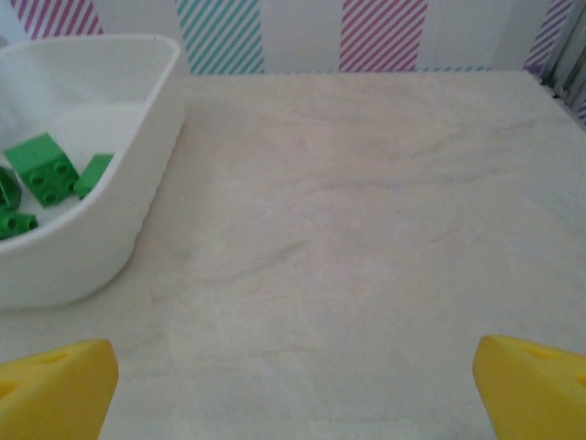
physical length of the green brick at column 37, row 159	4.9cm
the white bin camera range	33.4cm
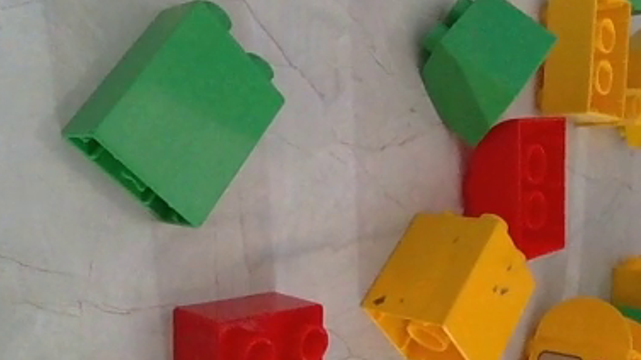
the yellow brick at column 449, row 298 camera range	18.8cm
